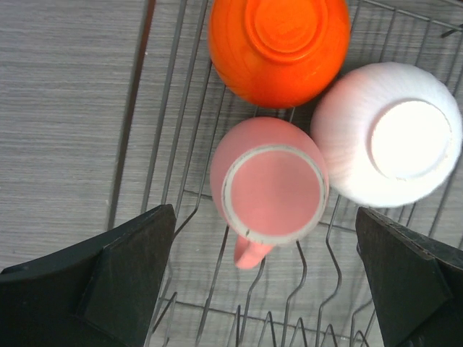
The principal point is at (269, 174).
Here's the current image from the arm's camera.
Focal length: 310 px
the fingertips are the origin. camera axes are x right, y up, z forward. where is the glossy pink ceramic mug, in cm? -> (0.3, 2.0, 1.8)
Estimate the small white cup's position minus the fingertip point, component-wise along the camera axes x right, y up, z forward, in cm. -> (7.9, 4.6, 5.2)
